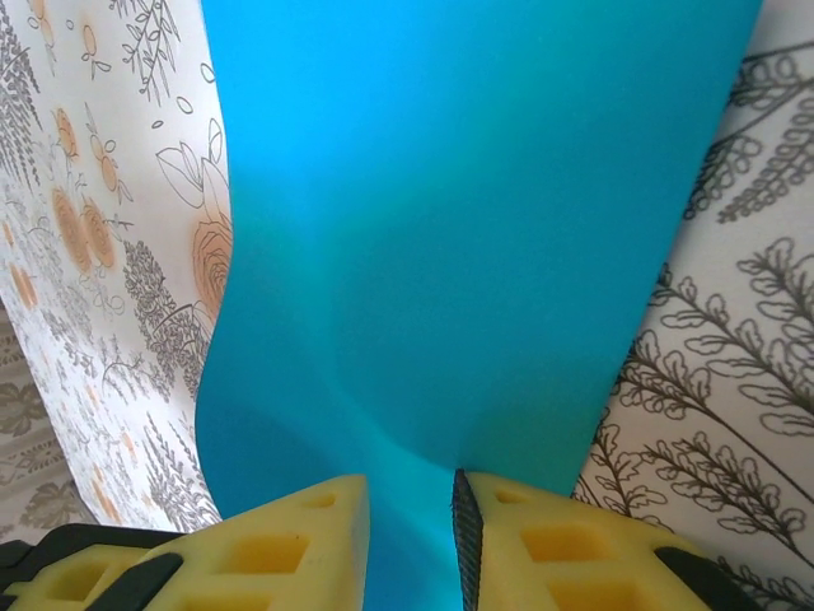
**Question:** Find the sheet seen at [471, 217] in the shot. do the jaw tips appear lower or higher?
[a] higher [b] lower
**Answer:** b

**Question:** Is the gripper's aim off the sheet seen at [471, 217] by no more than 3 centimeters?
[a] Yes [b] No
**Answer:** b

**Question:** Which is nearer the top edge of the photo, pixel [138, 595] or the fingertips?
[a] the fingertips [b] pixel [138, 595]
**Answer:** a

